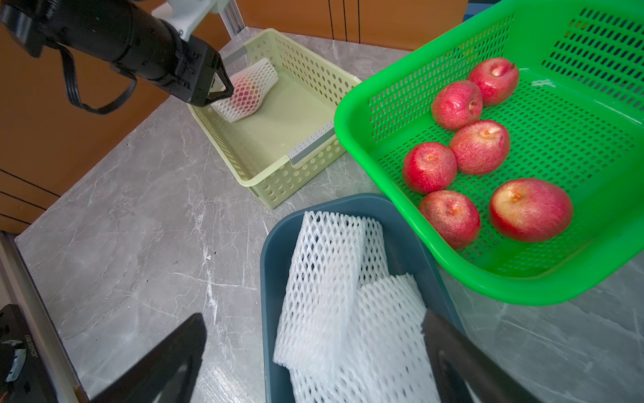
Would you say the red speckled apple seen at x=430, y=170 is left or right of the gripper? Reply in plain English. That's right.
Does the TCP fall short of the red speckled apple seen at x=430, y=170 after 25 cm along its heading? no
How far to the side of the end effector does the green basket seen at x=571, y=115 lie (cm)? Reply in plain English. My estimate is 35.0 cm right.
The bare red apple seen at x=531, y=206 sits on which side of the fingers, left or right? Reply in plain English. Right.
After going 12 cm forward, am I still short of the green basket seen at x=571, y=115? yes
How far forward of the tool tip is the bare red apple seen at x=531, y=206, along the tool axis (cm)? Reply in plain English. The bare red apple seen at x=531, y=206 is 12.6 cm ahead.
